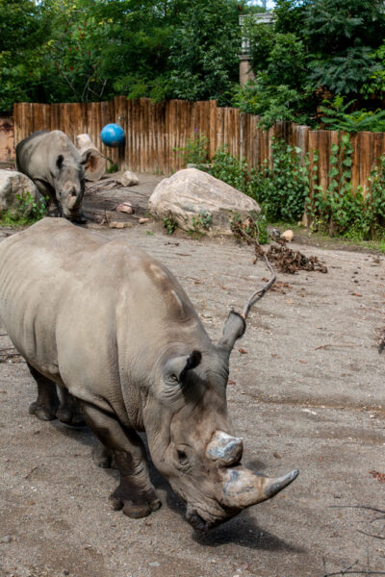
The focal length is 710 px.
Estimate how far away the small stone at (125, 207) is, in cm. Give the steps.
Edge pixels: (115, 208), (133, 208)
True span ≈ 31.8 cm
Span in the image = 133 - 115 = 18 px
Distance = focal length * true span / span in the image = 710 * 31.8 / 18 = 1254.3 cm
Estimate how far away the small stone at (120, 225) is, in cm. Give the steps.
Edge pixels: (108, 224), (131, 226)
True span ≈ 38.2 cm
Span in the image = sqrt((131 - 108)^2 + (226 - 224)^2) = 23 px
Distance = focal length * true span / span in the image = 710 * 38.2 / 23 = 1179.2 cm
